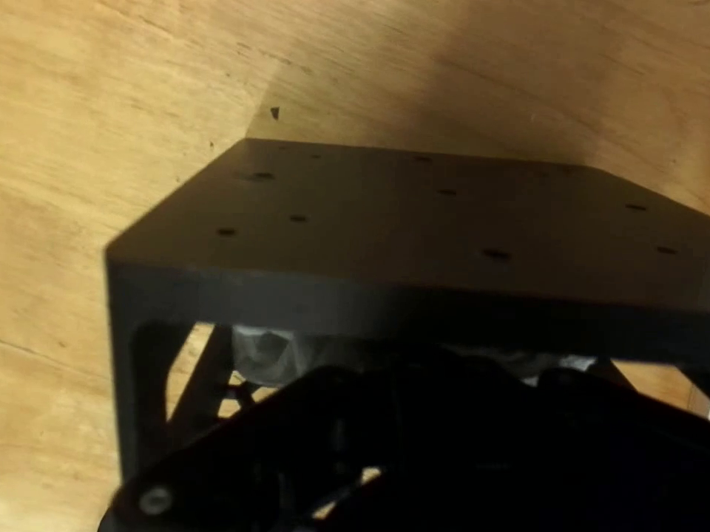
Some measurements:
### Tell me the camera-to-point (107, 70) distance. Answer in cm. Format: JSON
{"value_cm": 19.7}

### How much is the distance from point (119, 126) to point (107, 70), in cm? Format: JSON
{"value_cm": 2.1}

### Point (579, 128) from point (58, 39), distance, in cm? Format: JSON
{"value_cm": 19.6}

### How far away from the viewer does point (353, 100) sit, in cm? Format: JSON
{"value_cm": 20.4}

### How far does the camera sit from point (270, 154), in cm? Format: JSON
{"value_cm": 18.1}

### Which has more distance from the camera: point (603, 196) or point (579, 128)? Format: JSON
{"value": "point (579, 128)"}

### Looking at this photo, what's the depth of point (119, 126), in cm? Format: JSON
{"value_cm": 20.5}

